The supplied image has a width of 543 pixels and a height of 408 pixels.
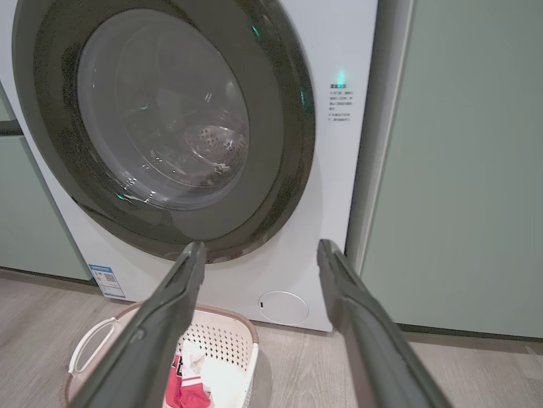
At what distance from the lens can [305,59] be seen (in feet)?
1.15

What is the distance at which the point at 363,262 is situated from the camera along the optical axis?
0.52m

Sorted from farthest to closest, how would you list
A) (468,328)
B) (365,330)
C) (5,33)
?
(468,328) → (5,33) → (365,330)

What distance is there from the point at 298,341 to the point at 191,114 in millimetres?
540

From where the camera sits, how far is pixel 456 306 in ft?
1.75

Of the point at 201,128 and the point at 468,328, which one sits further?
the point at 468,328

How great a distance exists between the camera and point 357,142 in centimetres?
39.7

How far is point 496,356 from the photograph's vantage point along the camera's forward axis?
23.89 inches

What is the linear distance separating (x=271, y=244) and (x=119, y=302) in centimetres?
52.3

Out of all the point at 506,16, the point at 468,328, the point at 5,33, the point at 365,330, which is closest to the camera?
the point at 365,330

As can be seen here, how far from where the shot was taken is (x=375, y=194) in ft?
1.45

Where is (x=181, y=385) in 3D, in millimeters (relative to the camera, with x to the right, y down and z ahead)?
(-159, 323, 478)

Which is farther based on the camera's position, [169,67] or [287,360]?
[287,360]

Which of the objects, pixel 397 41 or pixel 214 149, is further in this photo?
pixel 214 149

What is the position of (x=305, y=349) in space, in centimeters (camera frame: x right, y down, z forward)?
(7.6, 32.8, 62.4)

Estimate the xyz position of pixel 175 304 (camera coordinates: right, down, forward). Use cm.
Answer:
(-2.7, 2.8, 7.5)

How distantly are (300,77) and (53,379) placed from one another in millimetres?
778

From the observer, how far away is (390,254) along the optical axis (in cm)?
49.6

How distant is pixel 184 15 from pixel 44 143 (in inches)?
13.38

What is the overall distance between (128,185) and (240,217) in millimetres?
239

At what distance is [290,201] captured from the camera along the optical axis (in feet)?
1.34

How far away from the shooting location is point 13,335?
0.67 m

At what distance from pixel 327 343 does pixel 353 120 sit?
1.651 ft
